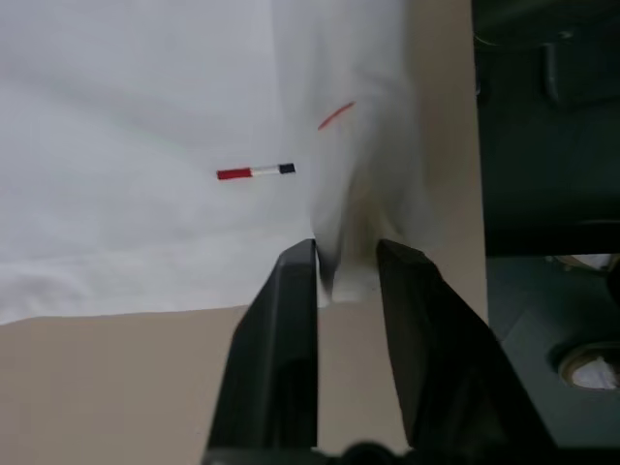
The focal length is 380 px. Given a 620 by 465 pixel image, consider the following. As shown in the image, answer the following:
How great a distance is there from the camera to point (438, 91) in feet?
0.366

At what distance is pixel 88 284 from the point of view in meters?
0.154

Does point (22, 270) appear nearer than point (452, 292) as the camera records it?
No

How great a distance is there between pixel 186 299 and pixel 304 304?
0.318ft

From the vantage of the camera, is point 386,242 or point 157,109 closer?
point 386,242

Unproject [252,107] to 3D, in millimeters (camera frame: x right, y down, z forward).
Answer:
(-20, -43, 129)

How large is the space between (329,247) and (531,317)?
91.0 cm

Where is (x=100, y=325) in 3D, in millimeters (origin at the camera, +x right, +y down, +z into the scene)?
(-89, 39, 160)

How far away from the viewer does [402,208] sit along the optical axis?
0.345ft

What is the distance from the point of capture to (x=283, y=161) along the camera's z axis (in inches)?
5.06

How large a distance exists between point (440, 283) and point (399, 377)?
0.070ft

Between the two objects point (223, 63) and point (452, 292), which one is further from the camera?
point (223, 63)

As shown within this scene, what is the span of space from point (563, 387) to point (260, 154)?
1013 millimetres

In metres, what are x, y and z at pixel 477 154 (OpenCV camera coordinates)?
(0.050, -0.024, 0.115)

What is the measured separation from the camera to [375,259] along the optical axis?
0.316ft

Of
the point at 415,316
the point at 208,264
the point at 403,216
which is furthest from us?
the point at 208,264

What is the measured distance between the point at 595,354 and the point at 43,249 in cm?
105.7

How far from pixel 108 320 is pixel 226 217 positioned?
0.071 meters

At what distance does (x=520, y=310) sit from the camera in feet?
2.779

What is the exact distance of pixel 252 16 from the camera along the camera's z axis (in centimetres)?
12.1

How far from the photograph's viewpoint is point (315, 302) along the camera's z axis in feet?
0.232

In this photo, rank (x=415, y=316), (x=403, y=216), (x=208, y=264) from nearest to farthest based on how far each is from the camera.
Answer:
(x=415, y=316)
(x=403, y=216)
(x=208, y=264)

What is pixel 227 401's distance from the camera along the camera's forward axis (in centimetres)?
6.0
